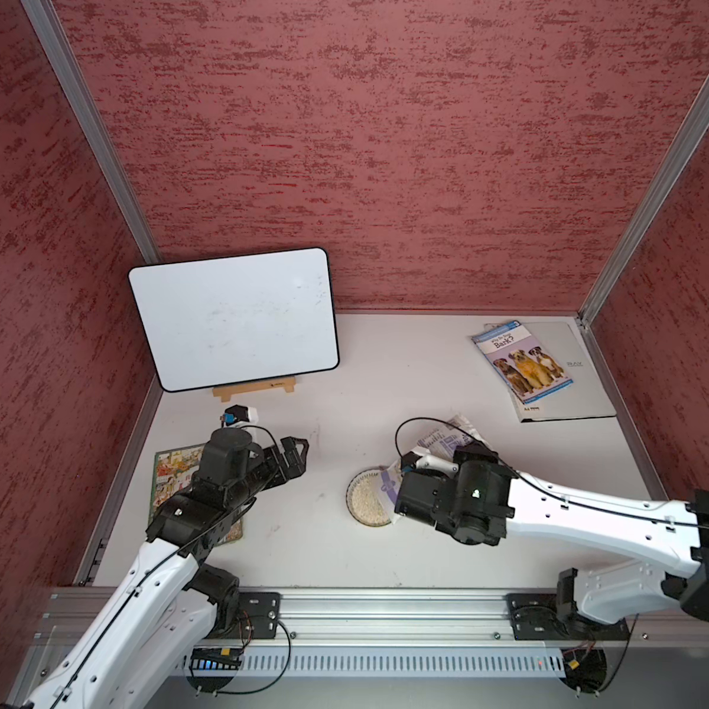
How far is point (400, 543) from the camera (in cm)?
83.9
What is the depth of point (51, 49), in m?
0.750
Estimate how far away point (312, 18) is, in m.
0.728
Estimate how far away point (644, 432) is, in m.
1.031
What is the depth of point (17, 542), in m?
0.690
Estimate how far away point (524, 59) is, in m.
0.777
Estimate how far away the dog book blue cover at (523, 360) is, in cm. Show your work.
True size ≈ 22.1 cm
Opposite edges: (497, 327), (549, 393)
Size in the image = √((549 - 497)² + (393 - 327)²) = 84 px
Focal length ≈ 430 px
Depth = focal length × true size / size in the image = 430 × 22.1 / 84 = 113.1 cm
